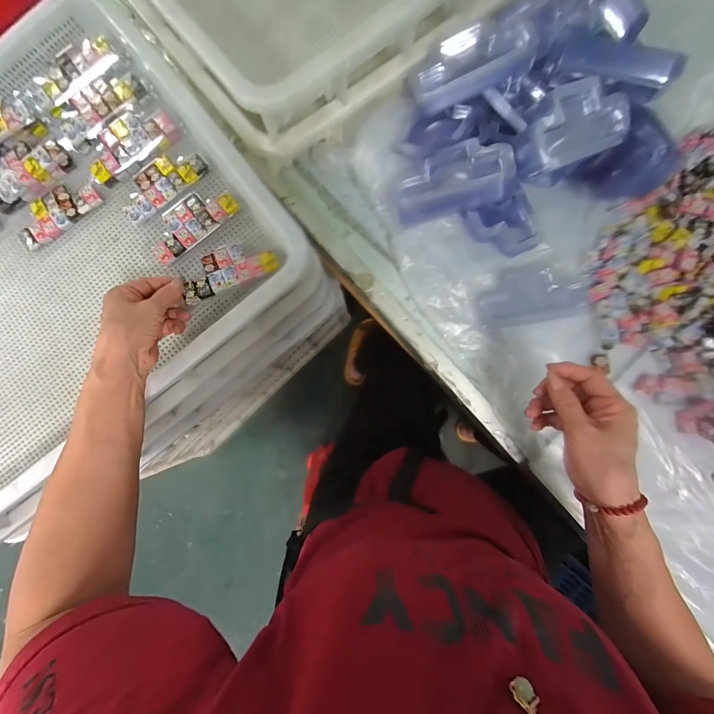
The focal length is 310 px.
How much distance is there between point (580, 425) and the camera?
27.9cm

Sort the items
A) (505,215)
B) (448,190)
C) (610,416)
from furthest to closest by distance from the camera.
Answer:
1. (505,215)
2. (448,190)
3. (610,416)

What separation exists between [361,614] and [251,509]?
3.408ft

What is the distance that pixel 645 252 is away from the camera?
0.415m

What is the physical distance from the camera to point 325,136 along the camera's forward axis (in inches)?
17.45

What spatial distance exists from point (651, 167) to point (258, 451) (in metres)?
1.165

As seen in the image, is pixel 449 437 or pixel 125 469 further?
pixel 449 437

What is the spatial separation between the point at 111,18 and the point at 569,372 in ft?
2.276

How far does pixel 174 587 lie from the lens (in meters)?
1.027

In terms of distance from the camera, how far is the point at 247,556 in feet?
3.461

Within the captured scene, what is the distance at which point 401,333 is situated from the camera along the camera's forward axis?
421 mm

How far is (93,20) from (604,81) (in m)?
0.675

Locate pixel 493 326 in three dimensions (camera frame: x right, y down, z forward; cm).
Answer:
(17.7, -3.9, 40.9)

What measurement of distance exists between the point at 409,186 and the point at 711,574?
0.611 m

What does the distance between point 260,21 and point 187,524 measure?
1296mm

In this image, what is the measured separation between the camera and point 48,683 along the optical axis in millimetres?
185

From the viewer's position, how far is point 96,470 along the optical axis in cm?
27.0

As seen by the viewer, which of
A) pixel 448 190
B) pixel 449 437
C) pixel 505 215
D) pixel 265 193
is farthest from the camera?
pixel 449 437

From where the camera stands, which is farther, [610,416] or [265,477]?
[265,477]

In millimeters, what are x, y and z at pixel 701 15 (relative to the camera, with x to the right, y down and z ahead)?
(410, -407, 374)

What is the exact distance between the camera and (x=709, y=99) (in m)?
0.399

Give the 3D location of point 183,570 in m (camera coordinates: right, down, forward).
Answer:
(-0.576, 0.712, 1.045)
